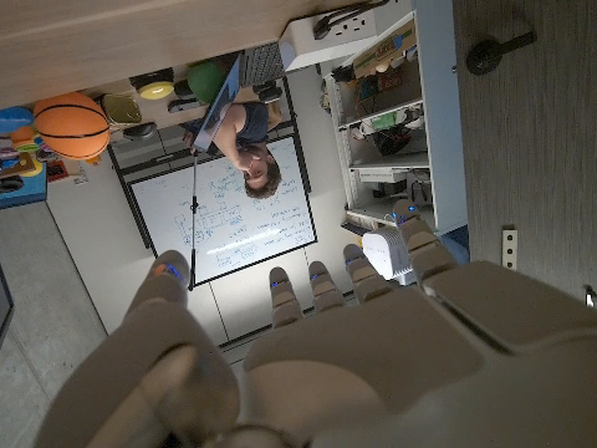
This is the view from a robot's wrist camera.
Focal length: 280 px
Pick the nearer of the surface at [588, 244] and the surface at [302, 157]. Tell me briefly.
Answer: The surface at [588, 244] is closer to the camera.
Camera-to-surface at [24, 132] range, in cm? Tell me briefly.
Answer: 55.5 cm.
I'd like the distance from the camera to the surface at [50, 164]. Use cm. Tell me briefly.
Answer: That's 152.6 cm.
Which of the surface at [353, 23] and the surface at [30, 411] is the camera farther from? Tell me briefly.
Answer: The surface at [30, 411] is further.
What is the depth value of the surface at [490, 30], in cm? Tell me briefly.
Answer: Its depth is about 92.0 cm.
Calculate the distance from the surface at [490, 30] to the surface at [353, 23]. Use cm. Tell me briefly.
Answer: I get 74.3 cm.
How far is the surface at [30, 411] from the surface at [24, 132], in cm? Tell me briefly.
Answer: Straight line: 138.7 cm.
